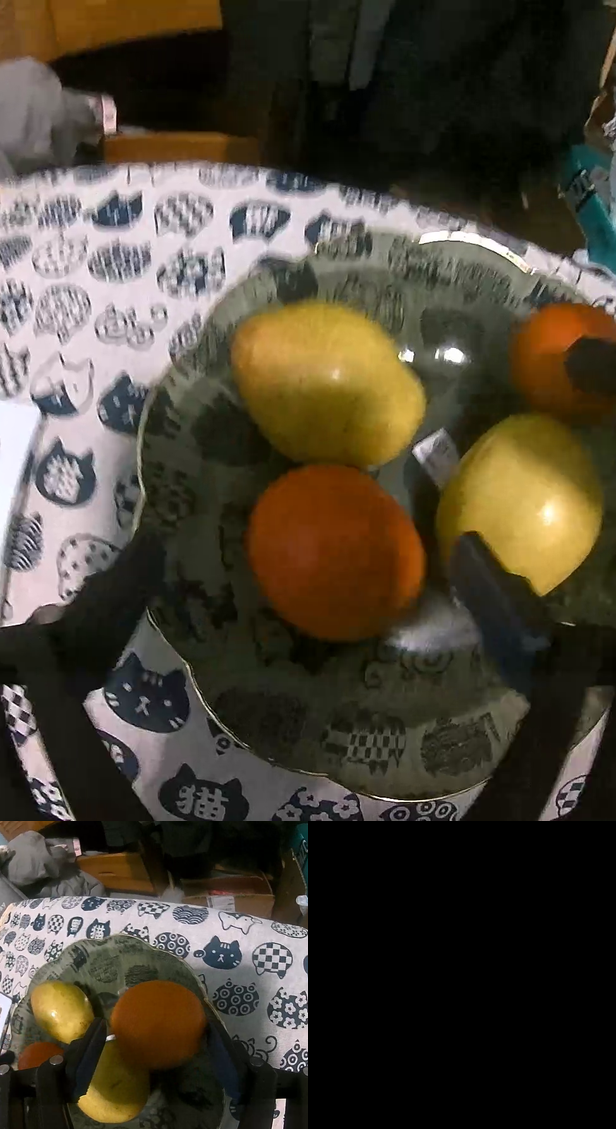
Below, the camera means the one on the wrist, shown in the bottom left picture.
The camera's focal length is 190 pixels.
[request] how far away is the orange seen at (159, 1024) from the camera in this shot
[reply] 100 millimeters
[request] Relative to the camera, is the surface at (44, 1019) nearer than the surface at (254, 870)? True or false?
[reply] true
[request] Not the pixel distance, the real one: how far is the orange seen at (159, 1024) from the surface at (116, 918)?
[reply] 174 millimeters
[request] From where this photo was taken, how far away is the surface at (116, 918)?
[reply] 235 millimeters
